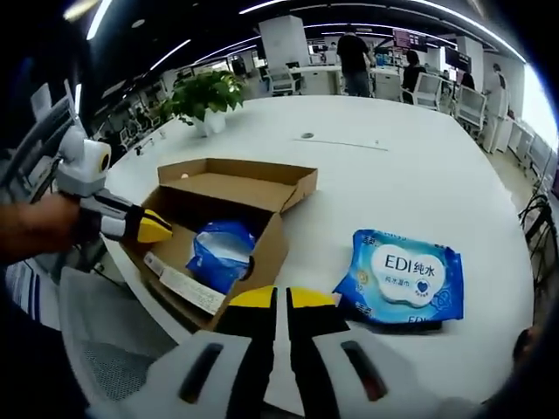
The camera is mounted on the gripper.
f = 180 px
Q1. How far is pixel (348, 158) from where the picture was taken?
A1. Approx. 41.9 cm

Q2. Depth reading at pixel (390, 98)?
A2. Approx. 209.5 cm

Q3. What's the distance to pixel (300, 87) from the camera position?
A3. Approx. 285.1 cm

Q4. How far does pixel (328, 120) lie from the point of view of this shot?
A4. Approx. 61.3 cm

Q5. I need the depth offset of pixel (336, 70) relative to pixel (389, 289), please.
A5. Approx. 223.3 cm

